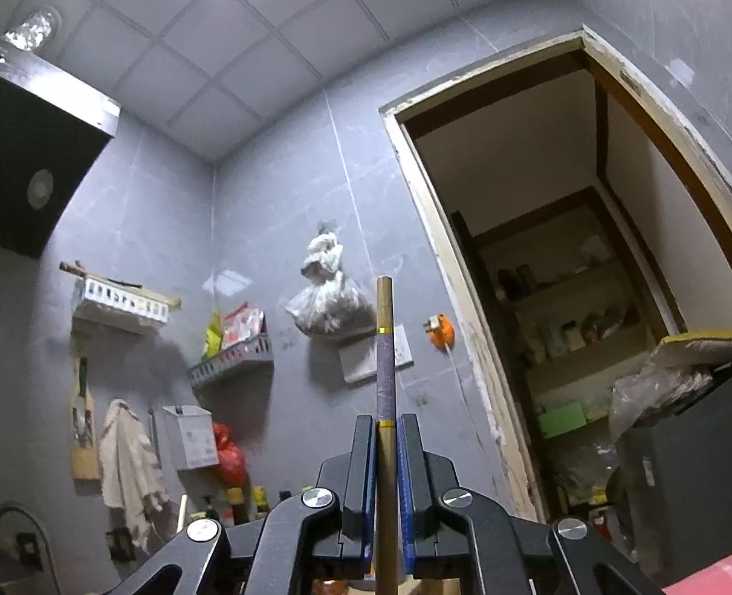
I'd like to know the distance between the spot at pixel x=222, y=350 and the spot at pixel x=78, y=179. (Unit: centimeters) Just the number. 56.6
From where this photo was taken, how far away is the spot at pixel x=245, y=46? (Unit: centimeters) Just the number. 104.8
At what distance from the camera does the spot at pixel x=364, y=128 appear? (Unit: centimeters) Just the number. 107.6
